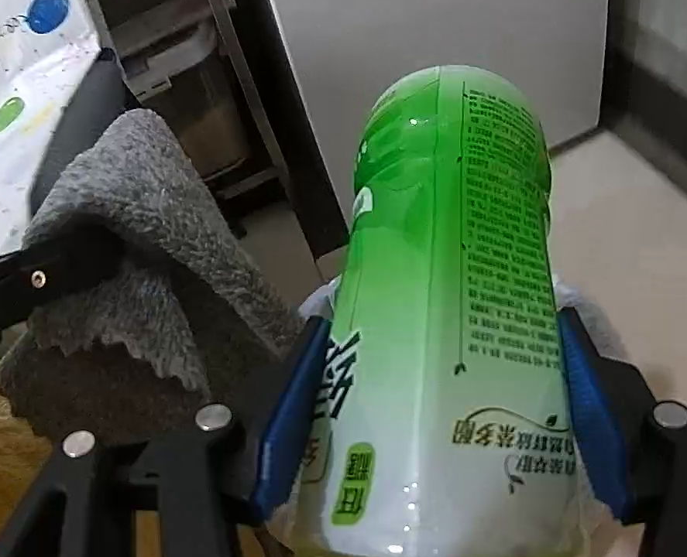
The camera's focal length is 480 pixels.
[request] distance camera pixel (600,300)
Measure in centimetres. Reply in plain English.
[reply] From where the picture was taken, pixel (600,300) is about 59.7 cm away.
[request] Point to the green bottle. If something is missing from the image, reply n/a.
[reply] (452,307)
